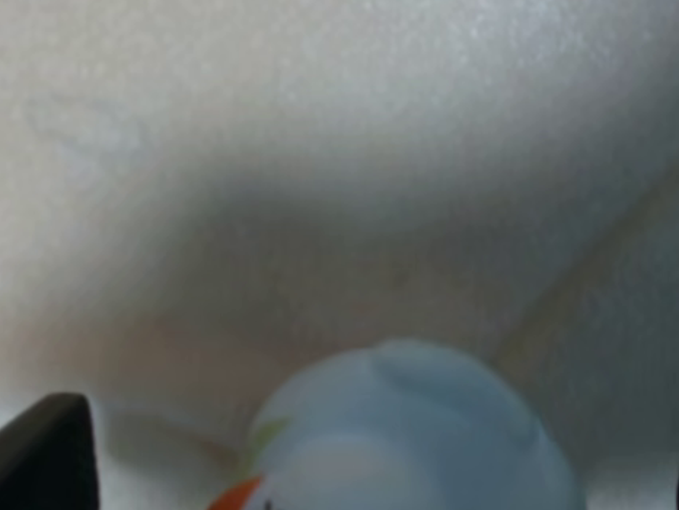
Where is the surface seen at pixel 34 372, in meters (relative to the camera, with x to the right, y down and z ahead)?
(-0.047, 0.018, 0.139)

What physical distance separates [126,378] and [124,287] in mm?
15

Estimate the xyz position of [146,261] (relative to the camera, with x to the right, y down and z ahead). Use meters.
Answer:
(-0.030, 0.001, 0.136)

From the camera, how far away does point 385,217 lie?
0.450ft

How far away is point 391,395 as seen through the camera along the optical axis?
115mm

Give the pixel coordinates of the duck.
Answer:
(395, 458)

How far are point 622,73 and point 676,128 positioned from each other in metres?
0.012

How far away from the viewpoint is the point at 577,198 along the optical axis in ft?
0.455

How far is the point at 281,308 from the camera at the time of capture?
140 mm

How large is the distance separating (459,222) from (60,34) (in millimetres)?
66

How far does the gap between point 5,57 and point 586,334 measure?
9.9 centimetres

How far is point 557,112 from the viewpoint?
0.135 metres

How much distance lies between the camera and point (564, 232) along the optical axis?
5.50 inches

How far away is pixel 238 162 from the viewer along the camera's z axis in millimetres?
134

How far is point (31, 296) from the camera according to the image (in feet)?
0.448
